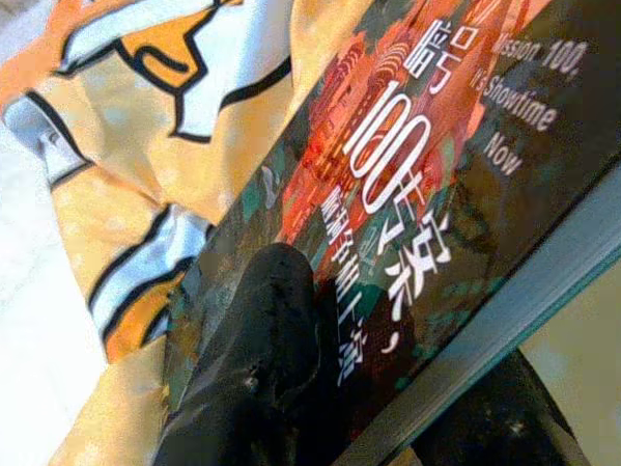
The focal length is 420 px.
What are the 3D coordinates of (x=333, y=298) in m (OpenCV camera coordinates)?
(0.005, 0.013, 0.085)

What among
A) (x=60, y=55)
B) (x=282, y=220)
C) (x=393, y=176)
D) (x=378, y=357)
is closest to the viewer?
(x=378, y=357)

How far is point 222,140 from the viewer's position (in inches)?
8.10

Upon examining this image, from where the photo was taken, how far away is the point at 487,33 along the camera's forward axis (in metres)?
0.078

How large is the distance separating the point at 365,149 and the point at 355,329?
5.1 centimetres

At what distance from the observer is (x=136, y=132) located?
231 mm

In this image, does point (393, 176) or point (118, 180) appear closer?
point (393, 176)

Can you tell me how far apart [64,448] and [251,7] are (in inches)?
8.30

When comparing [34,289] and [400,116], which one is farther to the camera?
[34,289]

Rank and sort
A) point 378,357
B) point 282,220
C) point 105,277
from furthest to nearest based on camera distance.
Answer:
1. point 105,277
2. point 282,220
3. point 378,357

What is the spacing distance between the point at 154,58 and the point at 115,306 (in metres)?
0.140

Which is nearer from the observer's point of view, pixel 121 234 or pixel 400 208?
pixel 400 208

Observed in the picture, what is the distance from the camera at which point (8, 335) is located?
276 millimetres

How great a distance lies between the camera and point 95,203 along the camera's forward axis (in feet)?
0.742

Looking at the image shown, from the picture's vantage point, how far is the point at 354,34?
15.1 centimetres

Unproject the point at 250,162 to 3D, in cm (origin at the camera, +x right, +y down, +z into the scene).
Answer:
(-2.8, -3.3, 19.4)

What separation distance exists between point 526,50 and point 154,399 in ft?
0.544

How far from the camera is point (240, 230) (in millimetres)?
169

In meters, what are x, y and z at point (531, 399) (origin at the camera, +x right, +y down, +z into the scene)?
(0.032, 0.024, 0.060)

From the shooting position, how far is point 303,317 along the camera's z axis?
68mm

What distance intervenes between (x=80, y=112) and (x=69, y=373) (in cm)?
14.0

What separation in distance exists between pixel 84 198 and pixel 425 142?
207mm

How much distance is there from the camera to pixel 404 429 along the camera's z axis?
62 millimetres
